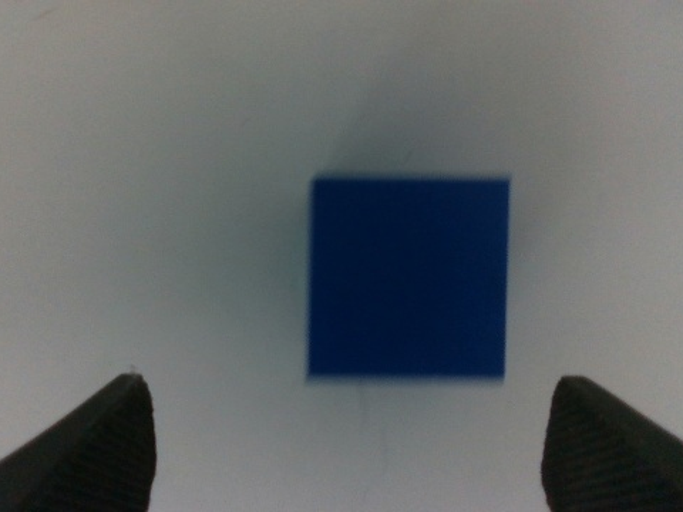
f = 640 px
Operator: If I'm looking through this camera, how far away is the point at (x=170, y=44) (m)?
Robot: 0.206
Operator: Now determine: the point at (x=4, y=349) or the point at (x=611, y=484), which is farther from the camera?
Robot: point at (x=4, y=349)
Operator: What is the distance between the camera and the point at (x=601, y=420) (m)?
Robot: 0.100
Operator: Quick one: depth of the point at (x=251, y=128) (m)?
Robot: 0.207
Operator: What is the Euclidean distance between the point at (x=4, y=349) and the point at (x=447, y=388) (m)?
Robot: 0.144
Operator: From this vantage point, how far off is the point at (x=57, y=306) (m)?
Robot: 0.204
